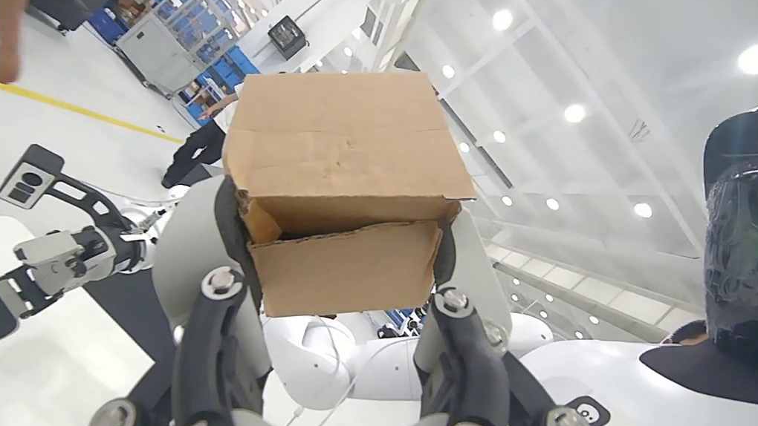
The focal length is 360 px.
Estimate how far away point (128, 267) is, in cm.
41.2
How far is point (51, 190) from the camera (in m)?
0.374
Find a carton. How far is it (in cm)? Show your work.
Location: (348, 172)
Edges: (238, 196), (472, 188)
Span in pixels = sqrt((472 - 238)**2 + (196 - 188)**2) = 234 px
Actual span ~ 7.2 cm
Depth = focal length * actual span / span in pixels = 360 * 7.2 / 234 = 11.1 cm
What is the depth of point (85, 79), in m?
3.569
